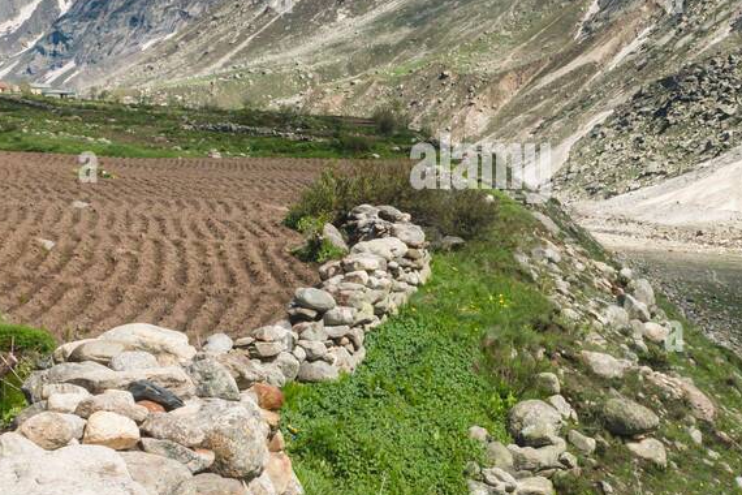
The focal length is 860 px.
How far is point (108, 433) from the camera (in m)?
5.555
